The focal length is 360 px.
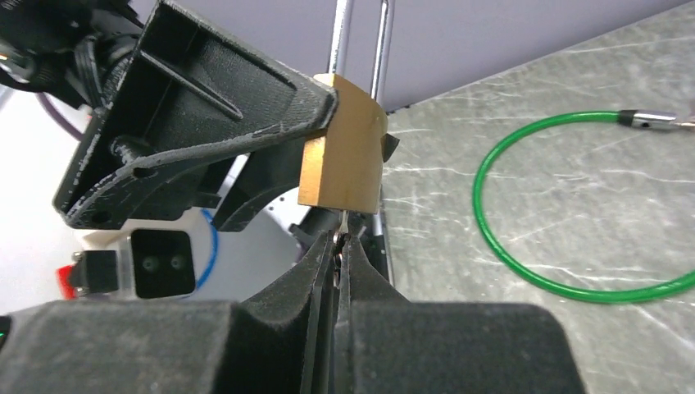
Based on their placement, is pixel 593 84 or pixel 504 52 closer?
pixel 593 84

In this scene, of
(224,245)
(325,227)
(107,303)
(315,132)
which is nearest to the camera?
(107,303)

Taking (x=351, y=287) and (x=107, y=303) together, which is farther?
(x=351, y=287)

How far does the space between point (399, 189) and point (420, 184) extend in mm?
35

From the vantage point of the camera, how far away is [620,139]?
474mm

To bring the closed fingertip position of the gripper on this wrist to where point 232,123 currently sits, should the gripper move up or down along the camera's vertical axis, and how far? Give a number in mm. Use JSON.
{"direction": "up", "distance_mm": 45}

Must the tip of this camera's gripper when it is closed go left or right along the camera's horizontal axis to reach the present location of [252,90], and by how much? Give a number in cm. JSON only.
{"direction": "left", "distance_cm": 3.1}

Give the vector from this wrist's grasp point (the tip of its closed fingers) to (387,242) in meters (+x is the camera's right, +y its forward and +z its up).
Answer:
(0.058, 0.407, -0.055)

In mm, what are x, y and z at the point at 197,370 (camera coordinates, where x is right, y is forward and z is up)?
(-13, 30, -15)

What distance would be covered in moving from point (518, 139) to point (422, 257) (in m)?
0.230

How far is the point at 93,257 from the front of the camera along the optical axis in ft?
0.620

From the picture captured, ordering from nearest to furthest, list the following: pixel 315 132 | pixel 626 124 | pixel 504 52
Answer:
pixel 315 132 → pixel 626 124 → pixel 504 52

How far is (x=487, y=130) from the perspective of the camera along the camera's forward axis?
56.8cm

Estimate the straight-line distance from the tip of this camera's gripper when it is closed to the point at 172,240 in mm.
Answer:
128

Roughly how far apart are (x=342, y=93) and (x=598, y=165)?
482 millimetres

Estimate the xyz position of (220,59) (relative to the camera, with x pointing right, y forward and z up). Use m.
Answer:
(-0.050, 0.133, 0.051)

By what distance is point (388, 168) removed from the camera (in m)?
0.617

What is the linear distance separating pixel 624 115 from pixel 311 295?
1.814 feet

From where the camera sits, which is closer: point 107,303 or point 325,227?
point 107,303

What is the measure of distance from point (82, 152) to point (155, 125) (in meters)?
0.030

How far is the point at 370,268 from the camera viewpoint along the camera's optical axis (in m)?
0.101

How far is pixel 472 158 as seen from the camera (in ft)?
1.823

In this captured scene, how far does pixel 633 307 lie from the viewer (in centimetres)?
38.9

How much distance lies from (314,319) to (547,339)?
3.9cm

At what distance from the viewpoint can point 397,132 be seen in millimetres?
646

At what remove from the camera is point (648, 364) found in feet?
1.193

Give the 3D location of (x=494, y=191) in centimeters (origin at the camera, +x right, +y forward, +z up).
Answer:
(20.5, 51.7, 0.5)
